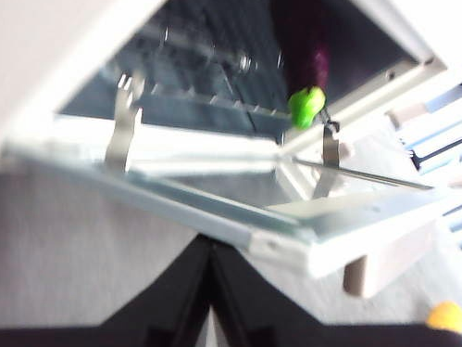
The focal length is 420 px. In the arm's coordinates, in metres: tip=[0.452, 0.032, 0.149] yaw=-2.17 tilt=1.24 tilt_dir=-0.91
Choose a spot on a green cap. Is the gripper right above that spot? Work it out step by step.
Green cap: pixel (306, 103)
Where the gripper would land: (209, 244)
Offset right in the image ≈ 0.093 m
Offset up in the image ≈ 0.152 m
Image right, in the arm's axes = (cos(yaw), sin(yaw)) = (cos(-2.17), sin(-2.17)) = (-0.564, -0.826)
Image up, in the arm's axes = (-sin(yaw), cos(yaw)) = (0.826, -0.564)
Move = offset right * image right + offset up * image up = 0.093 * (-0.564, -0.826) + 0.152 * (0.826, -0.564) = (0.073, -0.163) m
Goal = tip + move = (0.452, 0.032) + (0.073, -0.163) = (0.525, -0.131) m
Distance to move = sqrt(0.073^2 + (-0.163)^2) = 0.179 m
Lined up (within 0.02 m)? 0.179 >= 0.02, so no
